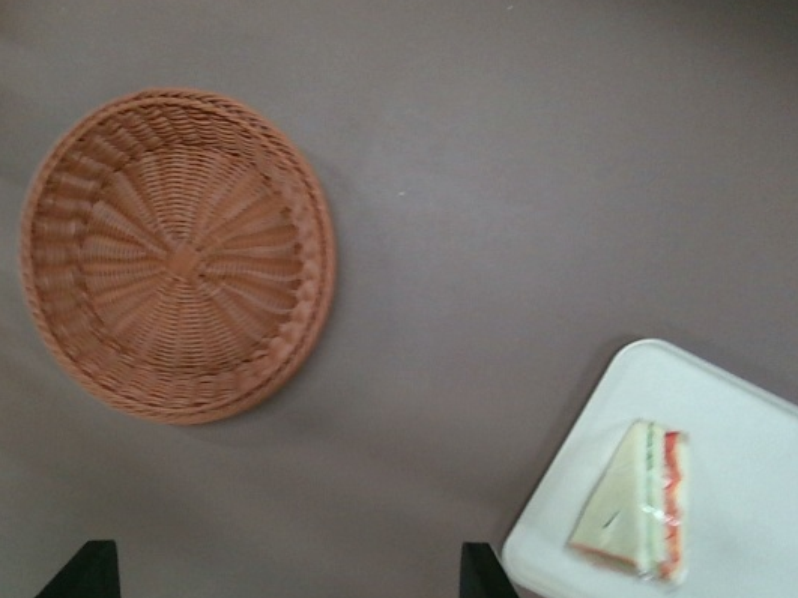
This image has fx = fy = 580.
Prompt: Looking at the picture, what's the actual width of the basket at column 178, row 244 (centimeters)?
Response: 28.9 cm

